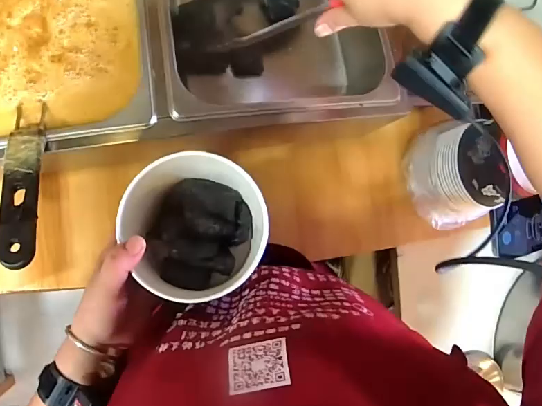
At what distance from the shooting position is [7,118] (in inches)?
15.01

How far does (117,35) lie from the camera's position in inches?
16.27

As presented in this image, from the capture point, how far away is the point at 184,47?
0.509 metres

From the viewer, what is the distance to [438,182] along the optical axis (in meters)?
0.584

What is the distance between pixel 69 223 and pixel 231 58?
0.315 meters

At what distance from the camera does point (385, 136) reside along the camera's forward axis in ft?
2.143

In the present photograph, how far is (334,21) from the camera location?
37.2 centimetres

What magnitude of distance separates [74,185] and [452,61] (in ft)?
1.619

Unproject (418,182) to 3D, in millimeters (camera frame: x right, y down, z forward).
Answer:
(227, -29, 626)

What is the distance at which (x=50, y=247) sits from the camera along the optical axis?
53.6 cm

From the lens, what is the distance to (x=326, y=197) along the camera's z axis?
61.5cm

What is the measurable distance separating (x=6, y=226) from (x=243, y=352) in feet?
0.761

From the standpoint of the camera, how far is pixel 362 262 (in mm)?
1022

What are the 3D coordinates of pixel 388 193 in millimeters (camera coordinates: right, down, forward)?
(186, -13, 651)

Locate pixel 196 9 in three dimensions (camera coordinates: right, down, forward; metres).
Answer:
(-0.090, -0.253, 0.511)
